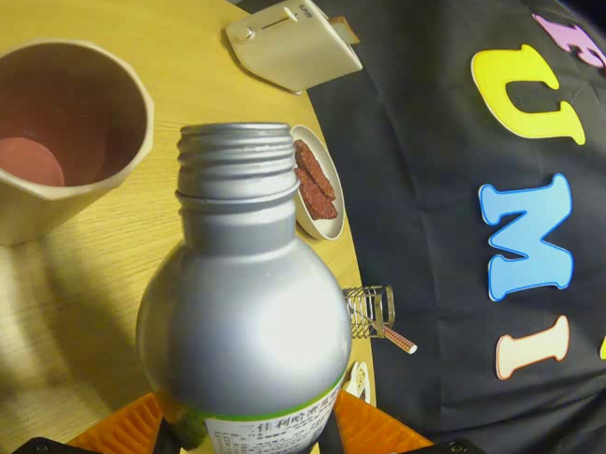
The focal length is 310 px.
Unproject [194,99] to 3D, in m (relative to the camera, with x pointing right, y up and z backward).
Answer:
(-0.133, 0.199, -0.356)

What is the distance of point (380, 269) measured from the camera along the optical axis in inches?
31.44

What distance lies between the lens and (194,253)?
7.3cm

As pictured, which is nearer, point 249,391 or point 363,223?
point 249,391

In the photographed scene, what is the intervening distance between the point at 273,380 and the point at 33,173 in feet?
0.753

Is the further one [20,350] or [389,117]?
[389,117]

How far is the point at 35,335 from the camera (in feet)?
0.446

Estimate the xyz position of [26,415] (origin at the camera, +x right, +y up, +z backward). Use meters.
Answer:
(-0.184, -0.141, -0.101)

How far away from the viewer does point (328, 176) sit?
2.036 feet

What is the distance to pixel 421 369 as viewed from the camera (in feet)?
2.544

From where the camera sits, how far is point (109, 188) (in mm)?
115

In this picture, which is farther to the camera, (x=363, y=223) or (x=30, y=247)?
(x=363, y=223)

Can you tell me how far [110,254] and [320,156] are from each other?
484 mm

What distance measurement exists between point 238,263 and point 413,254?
2.492 ft

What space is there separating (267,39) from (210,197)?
49.4 cm

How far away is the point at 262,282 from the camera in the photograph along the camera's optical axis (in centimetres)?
7.1

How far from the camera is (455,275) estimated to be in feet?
2.391
